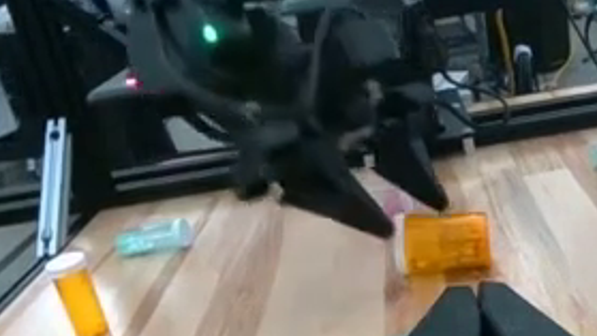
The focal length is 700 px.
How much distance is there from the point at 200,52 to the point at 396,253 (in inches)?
8.43

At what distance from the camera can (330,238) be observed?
1.974 ft

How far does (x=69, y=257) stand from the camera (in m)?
0.521

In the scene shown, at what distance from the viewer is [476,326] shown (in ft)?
0.276

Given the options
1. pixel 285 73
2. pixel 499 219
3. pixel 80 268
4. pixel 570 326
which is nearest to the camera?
pixel 570 326

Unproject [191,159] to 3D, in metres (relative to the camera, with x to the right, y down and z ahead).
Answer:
(-0.125, -0.009, 0.867)

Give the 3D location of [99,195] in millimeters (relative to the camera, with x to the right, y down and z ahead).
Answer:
(-218, 32, 816)

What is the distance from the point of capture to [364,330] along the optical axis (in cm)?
45.2

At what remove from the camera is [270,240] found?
0.626 m

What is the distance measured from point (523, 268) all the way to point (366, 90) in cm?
17.0

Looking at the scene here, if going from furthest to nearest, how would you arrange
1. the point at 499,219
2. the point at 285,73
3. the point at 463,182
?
the point at 463,182
the point at 499,219
the point at 285,73

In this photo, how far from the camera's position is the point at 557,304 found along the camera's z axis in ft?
1.393

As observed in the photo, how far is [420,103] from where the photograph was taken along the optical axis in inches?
20.59

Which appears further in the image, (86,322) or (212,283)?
(212,283)

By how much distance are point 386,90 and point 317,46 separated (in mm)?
93

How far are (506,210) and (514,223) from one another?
0.027 m

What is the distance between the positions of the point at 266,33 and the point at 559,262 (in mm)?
258

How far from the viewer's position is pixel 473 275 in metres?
0.485

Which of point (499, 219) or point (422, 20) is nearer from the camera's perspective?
point (499, 219)

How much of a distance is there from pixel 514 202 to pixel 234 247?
25.2cm

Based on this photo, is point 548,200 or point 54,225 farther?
point 54,225

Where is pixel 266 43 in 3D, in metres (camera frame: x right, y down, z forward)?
(-0.019, -0.080, 0.460)

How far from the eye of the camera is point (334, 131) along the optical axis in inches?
18.72
